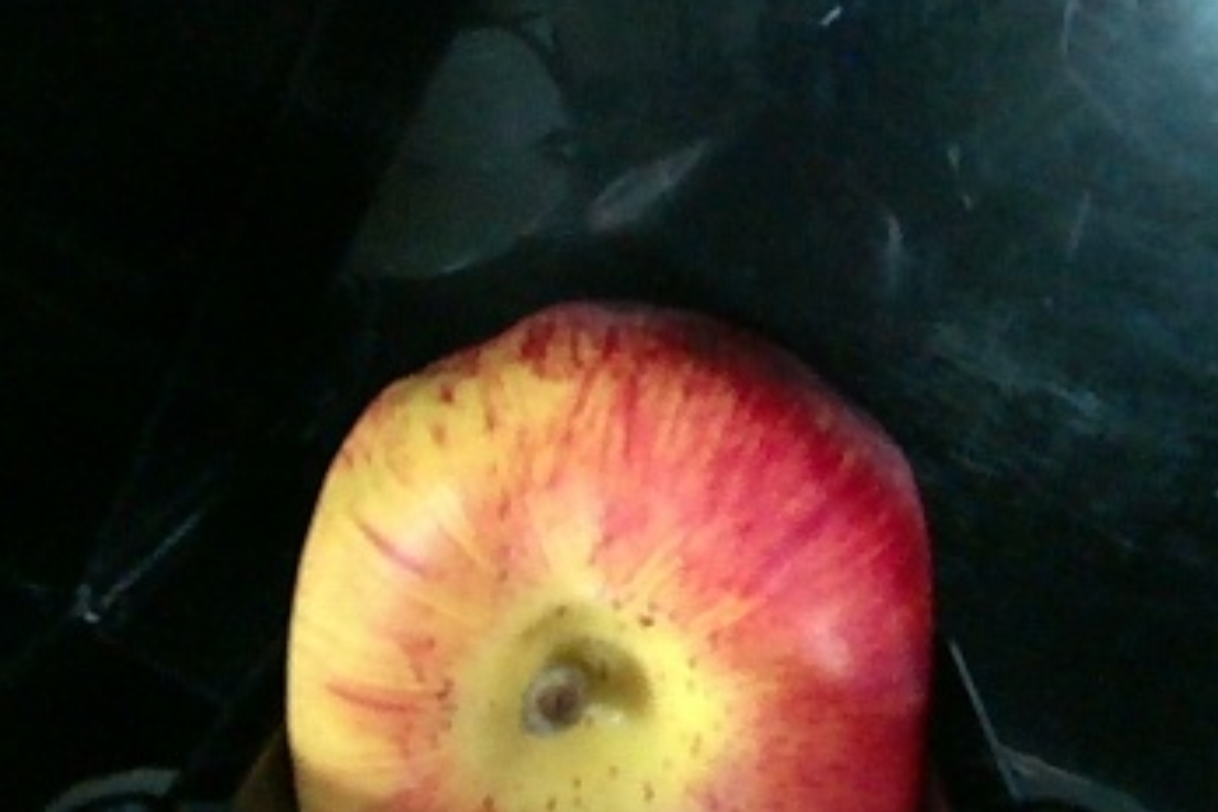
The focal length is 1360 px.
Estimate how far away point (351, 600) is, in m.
0.129
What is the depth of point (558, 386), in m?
0.134
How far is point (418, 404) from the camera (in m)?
0.138
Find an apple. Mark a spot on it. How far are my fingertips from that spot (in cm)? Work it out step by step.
Where the fingertips would meet: at (615, 748), depth ≈ 16.4 cm
Apple: at (607, 659), depth ≈ 12.9 cm
Forward = object depth - fingertip depth = 12.9 - 16.4 = -3.5 cm
Right of the fingertips ≈ 0.1 cm
Down from the fingertips ≈ -2.2 cm
Straight-line distance = √(forward² + right² + down²) = √((-3.5)² + 0.1² + (-2.2)²) = 4.1 cm
